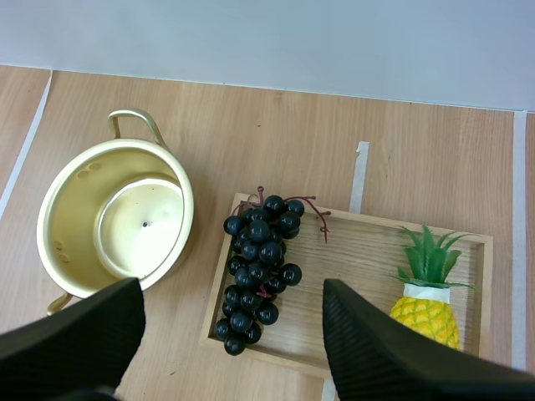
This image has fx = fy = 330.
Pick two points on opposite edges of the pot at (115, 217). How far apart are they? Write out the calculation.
Actual span: about 16.7 cm
Opposite edges: (36, 224), (190, 184)
Apparent span = sqrt((190 - 36)^2 + (224 - 184)^2) = 159 px
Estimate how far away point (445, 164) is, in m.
0.360
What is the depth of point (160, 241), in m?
0.382
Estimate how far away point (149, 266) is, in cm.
37.6
